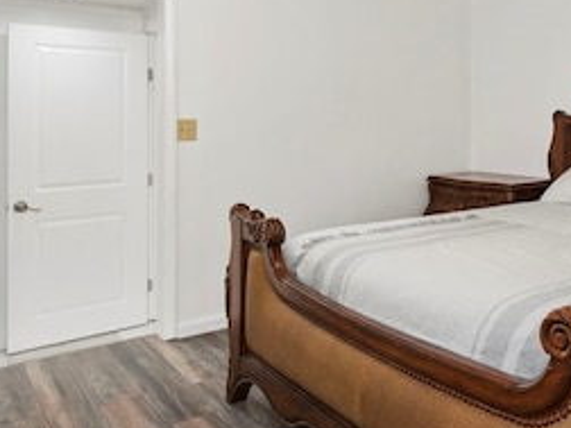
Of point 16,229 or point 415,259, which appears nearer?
point 415,259

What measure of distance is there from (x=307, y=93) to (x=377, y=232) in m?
1.70

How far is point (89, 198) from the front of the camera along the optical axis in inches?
163

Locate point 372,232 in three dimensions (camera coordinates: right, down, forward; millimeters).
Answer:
(382, 69, 2692)

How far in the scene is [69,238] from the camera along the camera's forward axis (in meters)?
4.13

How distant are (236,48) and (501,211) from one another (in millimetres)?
1872

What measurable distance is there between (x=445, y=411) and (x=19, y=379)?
248 cm

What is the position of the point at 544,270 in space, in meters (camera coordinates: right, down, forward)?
(0.87, 0.19, 2.03)

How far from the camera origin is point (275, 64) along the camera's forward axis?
401 centimetres

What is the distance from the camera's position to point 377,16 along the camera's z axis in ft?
14.1

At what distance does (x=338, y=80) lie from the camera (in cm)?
424

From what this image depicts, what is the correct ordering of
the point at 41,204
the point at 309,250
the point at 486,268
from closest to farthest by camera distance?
1. the point at 486,268
2. the point at 309,250
3. the point at 41,204

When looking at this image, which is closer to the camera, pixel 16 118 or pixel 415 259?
pixel 415 259

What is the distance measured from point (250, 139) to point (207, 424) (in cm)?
172

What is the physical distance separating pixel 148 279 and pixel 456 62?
8.81ft

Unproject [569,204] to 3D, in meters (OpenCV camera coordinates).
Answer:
(1.62, -0.04, 3.40)

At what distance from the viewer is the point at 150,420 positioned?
301cm

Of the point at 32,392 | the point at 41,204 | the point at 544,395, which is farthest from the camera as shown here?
the point at 41,204

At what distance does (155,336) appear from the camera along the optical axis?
407 centimetres

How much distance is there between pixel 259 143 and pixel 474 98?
6.15 ft

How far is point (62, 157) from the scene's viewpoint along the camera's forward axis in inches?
158

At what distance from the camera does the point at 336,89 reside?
4238 mm
